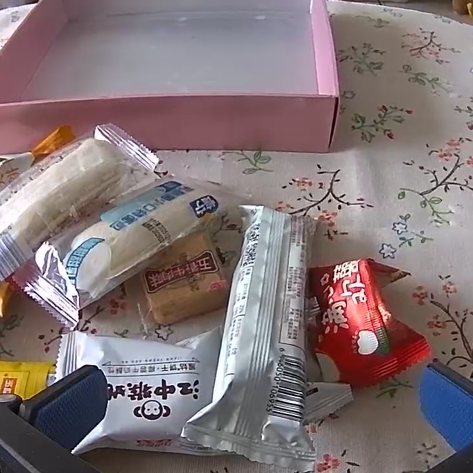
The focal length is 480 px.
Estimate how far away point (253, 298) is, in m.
0.202
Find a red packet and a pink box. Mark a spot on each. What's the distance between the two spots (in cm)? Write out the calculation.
Red packet: pixel (361, 338), depth ≈ 20.4 cm
Pink box: pixel (212, 57), depth ≈ 37.1 cm
Offset across the image ≈ 21.6 cm
Depth offset = 37.1 - 20.4 = 16.7 cm
Distance = √(offset across the image² + depth offset²) = √(21.6² + 16.7²) = 27.3 cm
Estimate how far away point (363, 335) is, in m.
0.204
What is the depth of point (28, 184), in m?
0.226
